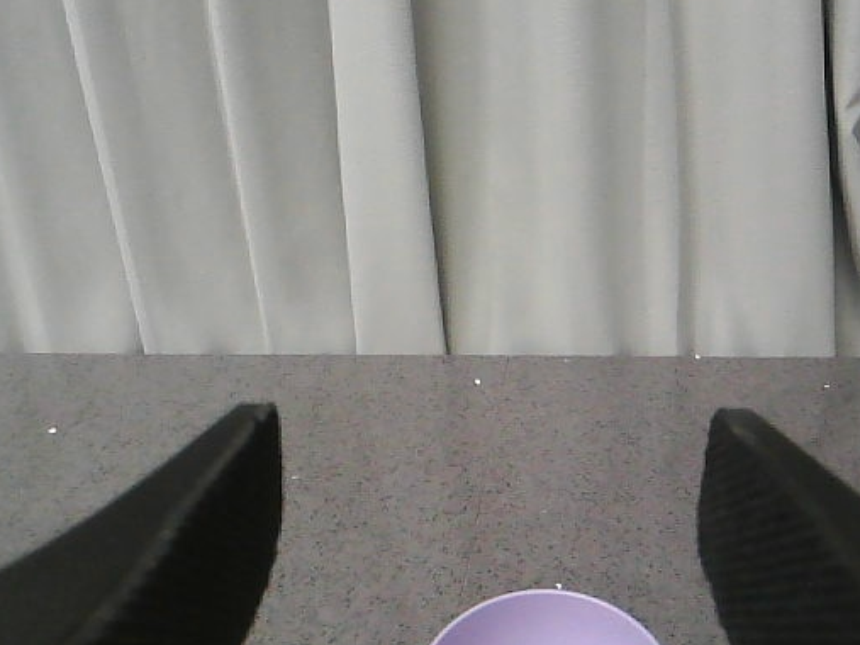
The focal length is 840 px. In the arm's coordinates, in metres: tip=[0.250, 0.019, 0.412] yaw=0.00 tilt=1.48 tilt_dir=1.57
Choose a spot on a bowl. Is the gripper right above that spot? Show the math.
Bowl: pixel (535, 639)
Spot straight below the gripper: below the image
Gap right in the image ≈ 0.017 m
Gap up in the image ≈ 0.242 m
Image right, in the arm's axes = (cos(yaw), sin(yaw)) = (cos(0.00), sin(0.00)) = (1.000, 0.000)
Image up, in the arm's axes = (-sin(yaw), cos(yaw)) = (0.000, 1.000)
Move = gap right · image right + gap up · image up = 0.017 · (1.000, 0.000) + 0.242 · (0.000, 1.000) = (0.017, 0.242) m
Target = tip + move = (0.250, 0.019) + (0.017, 0.242) = (0.267, 0.261) m
Length of the move = √(0.017² + 0.242²) = 0.243 m
Lined up (within 0.02 m)? 0.243 ≥ 0.02, so no
